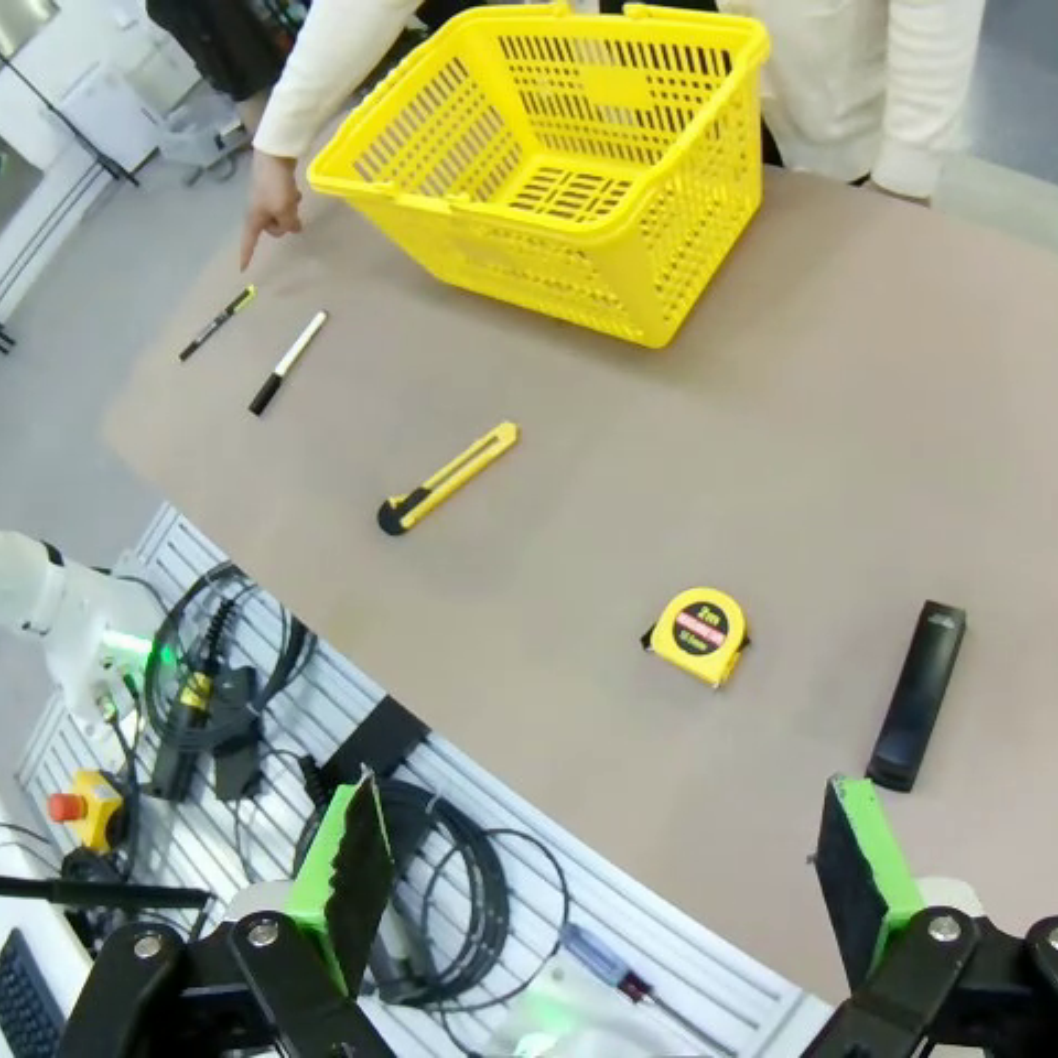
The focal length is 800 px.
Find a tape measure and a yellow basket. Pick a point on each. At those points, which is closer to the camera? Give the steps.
Tape measure: pixel (697, 633), depth ≈ 53.6 cm
Yellow basket: pixel (560, 159), depth ≈ 78.3 cm
Depths: 53.6 < 78.3
Closer to the camera: tape measure
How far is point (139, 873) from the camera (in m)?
0.81
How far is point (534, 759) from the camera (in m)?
0.56
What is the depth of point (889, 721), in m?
0.45
